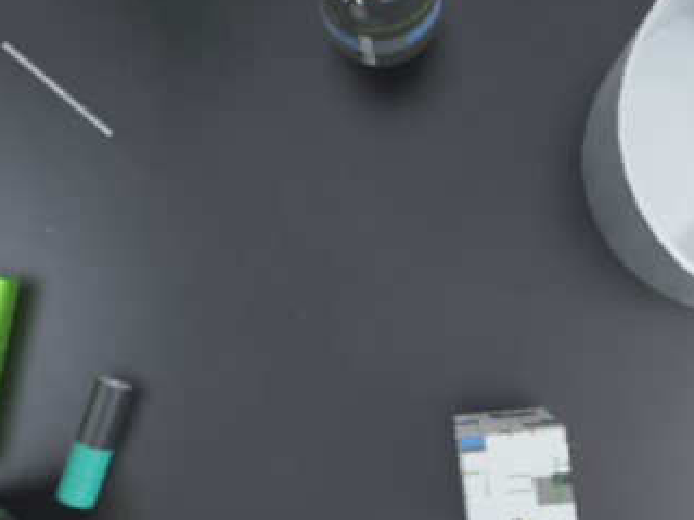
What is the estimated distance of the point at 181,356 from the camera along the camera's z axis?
0.455m

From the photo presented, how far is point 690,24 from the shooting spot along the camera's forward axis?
43.3 centimetres

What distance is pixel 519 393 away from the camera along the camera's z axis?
0.435m

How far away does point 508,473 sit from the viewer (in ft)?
1.191

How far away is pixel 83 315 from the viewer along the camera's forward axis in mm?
462

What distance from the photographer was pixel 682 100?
16.98 inches

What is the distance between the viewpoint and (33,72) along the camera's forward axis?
468 millimetres

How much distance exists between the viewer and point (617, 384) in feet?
1.413
